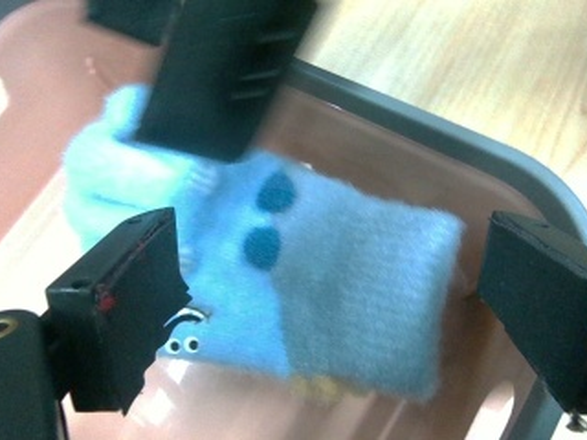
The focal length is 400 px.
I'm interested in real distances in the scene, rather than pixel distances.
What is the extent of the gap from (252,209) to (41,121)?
17.0 centimetres

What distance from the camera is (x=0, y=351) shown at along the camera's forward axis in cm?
5.8

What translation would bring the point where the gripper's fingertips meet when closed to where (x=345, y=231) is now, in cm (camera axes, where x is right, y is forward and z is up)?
(0.6, 1.4, 0.3)

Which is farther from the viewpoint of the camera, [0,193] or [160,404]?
[0,193]

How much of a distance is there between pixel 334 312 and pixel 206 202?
0.06m

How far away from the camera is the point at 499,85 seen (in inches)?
8.55

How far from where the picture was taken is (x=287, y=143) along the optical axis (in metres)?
0.18

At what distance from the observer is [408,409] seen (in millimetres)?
165

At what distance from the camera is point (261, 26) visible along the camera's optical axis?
0.06 metres

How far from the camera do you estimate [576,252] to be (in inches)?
2.86

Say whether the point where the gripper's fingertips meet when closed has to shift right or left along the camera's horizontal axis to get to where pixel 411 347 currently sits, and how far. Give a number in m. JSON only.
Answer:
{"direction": "right", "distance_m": 0.025}

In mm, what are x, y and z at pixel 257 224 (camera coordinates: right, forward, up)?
(-12, 129, -2)

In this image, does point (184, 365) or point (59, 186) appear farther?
point (59, 186)

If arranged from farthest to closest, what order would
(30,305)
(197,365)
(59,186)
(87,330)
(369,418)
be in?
1. (59,186)
2. (30,305)
3. (197,365)
4. (369,418)
5. (87,330)

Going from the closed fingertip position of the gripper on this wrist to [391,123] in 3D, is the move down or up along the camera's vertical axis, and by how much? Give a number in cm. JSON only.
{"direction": "up", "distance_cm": 3.7}

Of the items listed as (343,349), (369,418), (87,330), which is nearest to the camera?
(87,330)

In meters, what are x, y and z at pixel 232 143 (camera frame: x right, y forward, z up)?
(-0.011, 0.073, 0.014)

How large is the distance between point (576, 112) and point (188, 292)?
0.691 ft

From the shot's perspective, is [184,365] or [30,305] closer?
[184,365]

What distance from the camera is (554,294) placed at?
0.07m

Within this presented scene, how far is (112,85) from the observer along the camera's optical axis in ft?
0.79

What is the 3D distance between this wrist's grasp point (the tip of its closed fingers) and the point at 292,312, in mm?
29

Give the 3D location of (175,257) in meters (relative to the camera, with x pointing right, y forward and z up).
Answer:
(-0.028, 0.095, -0.009)

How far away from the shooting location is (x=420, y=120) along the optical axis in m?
0.12

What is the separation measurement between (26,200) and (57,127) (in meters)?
0.05

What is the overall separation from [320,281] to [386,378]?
0.04m

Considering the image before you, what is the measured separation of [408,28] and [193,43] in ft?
0.71
